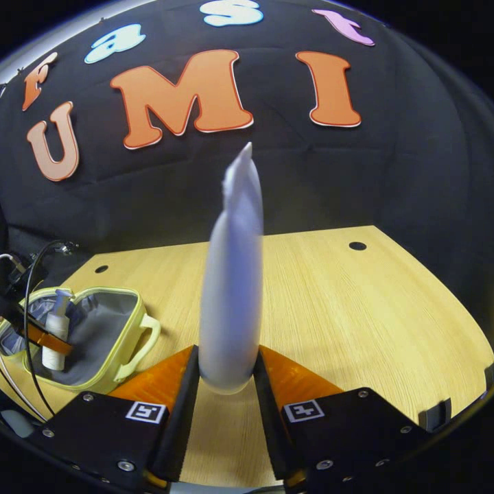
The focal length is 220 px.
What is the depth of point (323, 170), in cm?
54.7
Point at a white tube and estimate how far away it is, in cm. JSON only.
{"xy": [233, 272], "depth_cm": 10.0}
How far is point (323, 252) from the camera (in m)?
0.560
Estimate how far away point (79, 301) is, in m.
0.468
